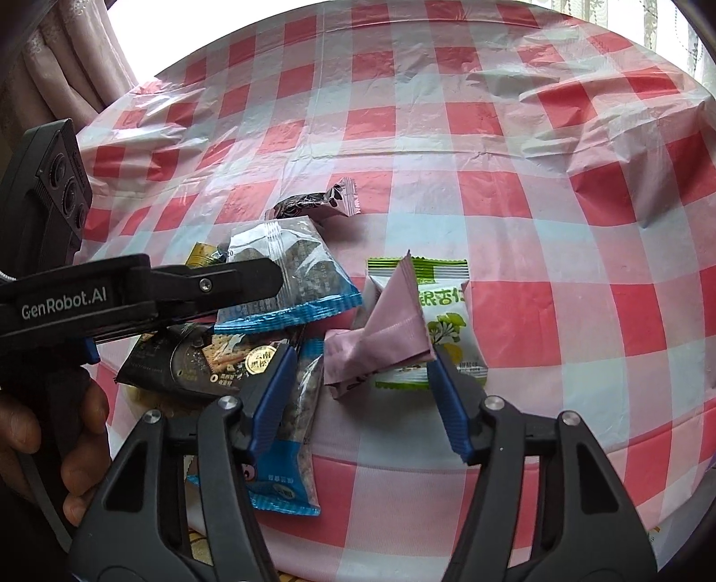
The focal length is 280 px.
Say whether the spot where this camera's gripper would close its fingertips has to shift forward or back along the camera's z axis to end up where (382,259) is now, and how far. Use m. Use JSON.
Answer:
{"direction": "forward", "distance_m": 0.022}

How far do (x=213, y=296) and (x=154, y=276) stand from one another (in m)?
0.036

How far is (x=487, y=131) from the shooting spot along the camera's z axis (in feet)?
0.747

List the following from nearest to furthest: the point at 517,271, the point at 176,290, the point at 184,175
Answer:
1. the point at 176,290
2. the point at 517,271
3. the point at 184,175

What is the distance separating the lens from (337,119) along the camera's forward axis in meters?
0.279

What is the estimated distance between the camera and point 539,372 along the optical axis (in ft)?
0.406

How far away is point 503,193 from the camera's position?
0.192 m

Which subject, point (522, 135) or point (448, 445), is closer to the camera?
point (448, 445)

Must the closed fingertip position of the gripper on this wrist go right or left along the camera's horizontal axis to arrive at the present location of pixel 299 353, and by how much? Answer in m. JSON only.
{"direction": "left", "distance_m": 0.036}

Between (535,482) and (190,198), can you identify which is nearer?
(535,482)

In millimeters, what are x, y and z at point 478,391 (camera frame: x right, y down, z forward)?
(39, 38, 81)

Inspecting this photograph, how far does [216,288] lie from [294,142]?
24.2 centimetres

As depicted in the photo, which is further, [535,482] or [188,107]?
[188,107]

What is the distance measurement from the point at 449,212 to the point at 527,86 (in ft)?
0.685

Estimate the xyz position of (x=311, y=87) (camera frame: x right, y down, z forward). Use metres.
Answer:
(-0.069, -0.257, 0.301)

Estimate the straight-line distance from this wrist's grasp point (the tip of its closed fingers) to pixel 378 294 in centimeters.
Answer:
4.0

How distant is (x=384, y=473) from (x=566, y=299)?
0.149 m

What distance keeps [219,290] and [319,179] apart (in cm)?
16.8

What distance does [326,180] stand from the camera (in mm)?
235

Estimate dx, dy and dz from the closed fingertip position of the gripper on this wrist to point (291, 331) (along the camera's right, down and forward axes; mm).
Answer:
(-39, -8, 12)

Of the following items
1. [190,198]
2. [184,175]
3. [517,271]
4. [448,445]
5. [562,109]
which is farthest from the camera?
[184,175]

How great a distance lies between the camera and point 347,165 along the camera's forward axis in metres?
0.241

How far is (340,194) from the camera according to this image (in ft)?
0.633

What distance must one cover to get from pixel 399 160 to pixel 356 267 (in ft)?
0.386

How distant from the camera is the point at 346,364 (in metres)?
0.105

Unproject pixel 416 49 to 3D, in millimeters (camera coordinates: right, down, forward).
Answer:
(71, -302, 265)

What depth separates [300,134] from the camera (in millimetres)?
284
